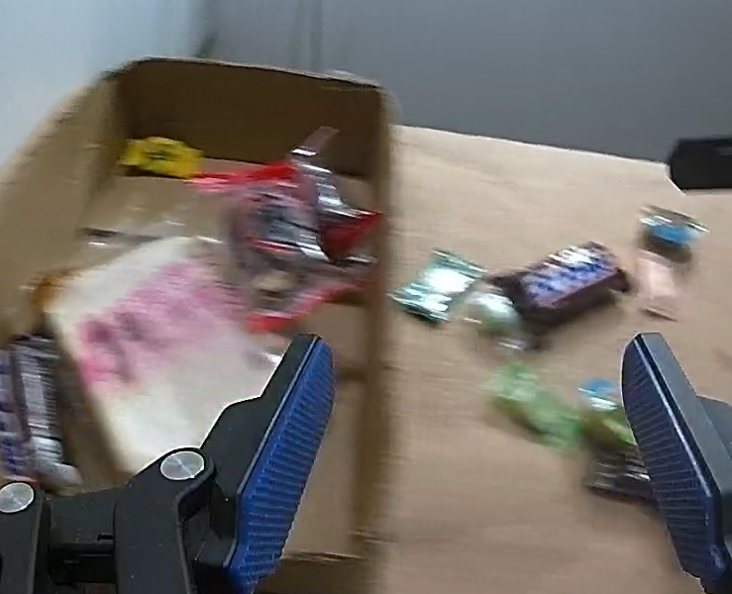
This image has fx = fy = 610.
Operator: Hey, which is nearer the camera, the small yellow sachet at (159, 152) or the bread pack at (164, 334)? Reply in plain English.
Robot: Looking at the small yellow sachet at (159, 152) and the bread pack at (164, 334), what sits nearer the lens is the bread pack.
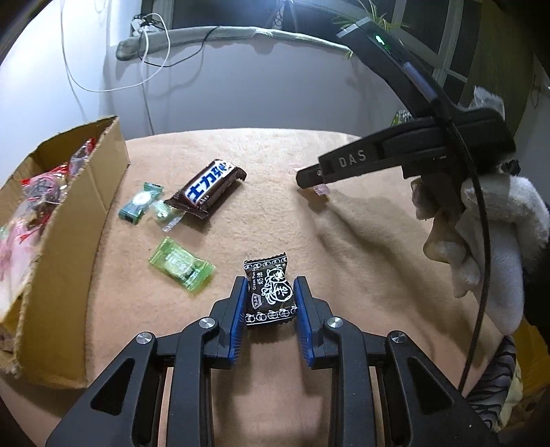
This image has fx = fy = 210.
Operator: Hey, which is nearer the camera, the brown chocolate bar at (208, 186) or the small black candy packet at (270, 296)? Reply in plain English.
Robot: Looking at the brown chocolate bar at (208, 186) and the small black candy packet at (270, 296), what sits nearer the lens is the small black candy packet.
